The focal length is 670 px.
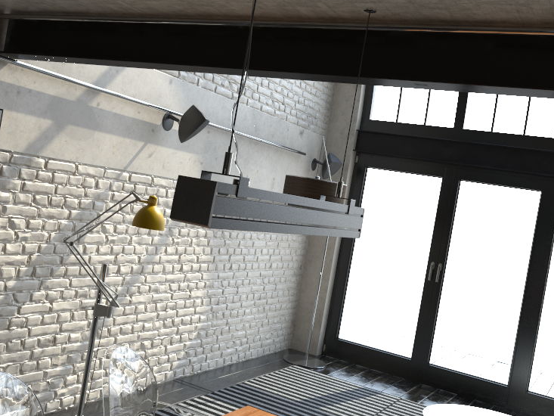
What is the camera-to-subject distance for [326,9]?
2584 mm

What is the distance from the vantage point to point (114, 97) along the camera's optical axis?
4.60m

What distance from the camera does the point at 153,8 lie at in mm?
3009

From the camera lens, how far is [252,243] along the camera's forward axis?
6685mm

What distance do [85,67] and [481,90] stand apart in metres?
2.73

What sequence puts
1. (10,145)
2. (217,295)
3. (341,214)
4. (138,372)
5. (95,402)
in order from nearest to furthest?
(341,214) < (138,372) < (10,145) < (95,402) < (217,295)

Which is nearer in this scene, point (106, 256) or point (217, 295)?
point (106, 256)

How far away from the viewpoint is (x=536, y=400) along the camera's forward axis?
6.78 metres

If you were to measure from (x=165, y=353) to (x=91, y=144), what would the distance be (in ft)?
6.76

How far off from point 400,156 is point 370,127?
1.74 ft

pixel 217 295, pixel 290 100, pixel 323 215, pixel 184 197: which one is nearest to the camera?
pixel 184 197

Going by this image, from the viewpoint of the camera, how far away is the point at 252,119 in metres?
6.30

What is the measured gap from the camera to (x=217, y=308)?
6.28 m

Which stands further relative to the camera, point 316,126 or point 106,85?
point 316,126

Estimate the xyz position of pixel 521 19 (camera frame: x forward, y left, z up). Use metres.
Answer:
(2.33, -0.84, 0.65)

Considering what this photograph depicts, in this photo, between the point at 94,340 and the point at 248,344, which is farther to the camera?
the point at 248,344

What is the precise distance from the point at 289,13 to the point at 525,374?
5382mm

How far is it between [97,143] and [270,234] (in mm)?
2809

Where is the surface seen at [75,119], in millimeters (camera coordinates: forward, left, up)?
(4319, 1314, 576)

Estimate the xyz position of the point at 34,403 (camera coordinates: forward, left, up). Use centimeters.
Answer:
(249, 91, -73)

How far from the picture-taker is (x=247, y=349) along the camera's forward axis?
695cm

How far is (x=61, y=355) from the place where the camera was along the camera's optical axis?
15.0 ft

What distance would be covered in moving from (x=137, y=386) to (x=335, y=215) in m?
1.32
